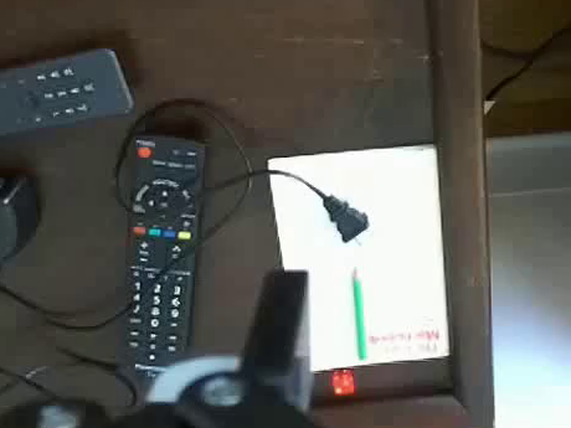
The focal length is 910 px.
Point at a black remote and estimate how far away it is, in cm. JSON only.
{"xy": [163, 246], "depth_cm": 67.0}
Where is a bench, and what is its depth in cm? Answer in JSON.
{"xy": [312, 49], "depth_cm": 63.4}
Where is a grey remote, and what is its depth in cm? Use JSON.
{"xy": [6, 101], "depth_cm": 61.8}
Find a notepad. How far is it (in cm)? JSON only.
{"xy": [385, 259], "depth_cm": 70.3}
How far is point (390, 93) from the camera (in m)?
0.651
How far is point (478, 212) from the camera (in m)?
0.683
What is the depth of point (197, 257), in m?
0.685
